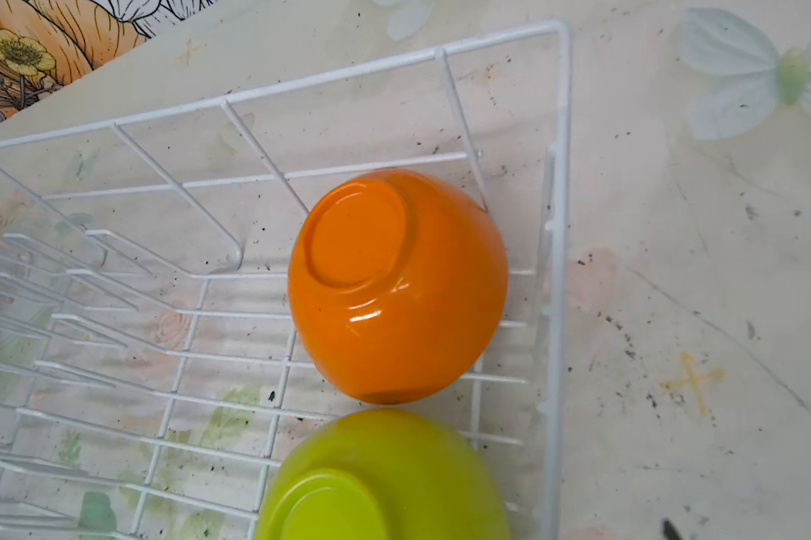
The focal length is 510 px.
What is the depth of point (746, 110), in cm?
25.7
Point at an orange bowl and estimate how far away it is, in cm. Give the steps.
Position in the image: (397, 267)
Opposite edges: (347, 393), (443, 182)
Span in the image = √((443 - 347)² + (393 - 182)²) = 232 px
Actual span ≈ 10.5 cm
Depth = focal length · actual span / span in the image = 510 · 10.5 / 232 = 23.1 cm
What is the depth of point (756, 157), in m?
0.25
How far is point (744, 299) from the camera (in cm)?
22.9
